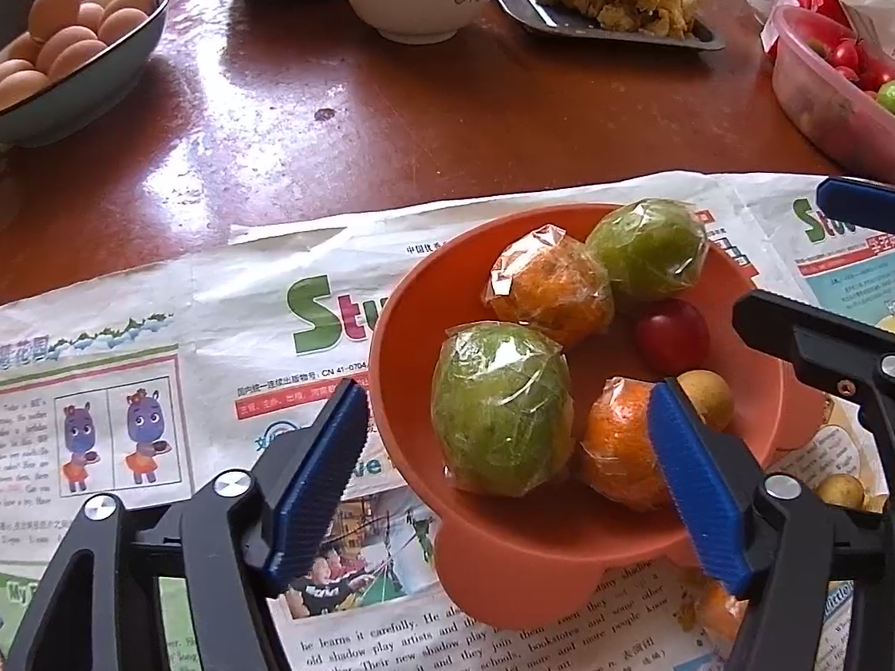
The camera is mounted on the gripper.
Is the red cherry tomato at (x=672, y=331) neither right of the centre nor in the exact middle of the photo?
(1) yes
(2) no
2

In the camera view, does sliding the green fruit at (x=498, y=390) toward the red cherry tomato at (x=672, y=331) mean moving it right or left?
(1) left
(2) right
2

